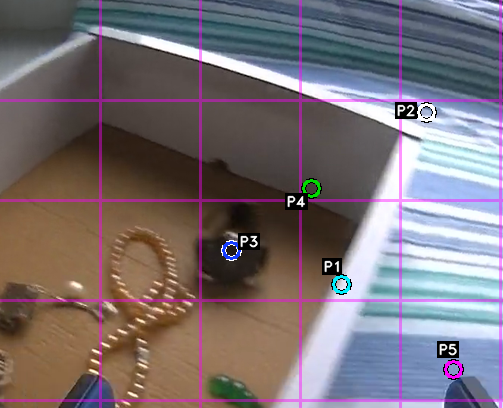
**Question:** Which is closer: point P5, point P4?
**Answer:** point P5

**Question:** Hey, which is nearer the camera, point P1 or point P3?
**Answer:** point P1

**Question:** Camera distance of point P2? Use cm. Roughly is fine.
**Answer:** 55

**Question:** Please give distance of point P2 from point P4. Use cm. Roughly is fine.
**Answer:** 26

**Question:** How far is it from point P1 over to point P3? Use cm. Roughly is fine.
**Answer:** 12

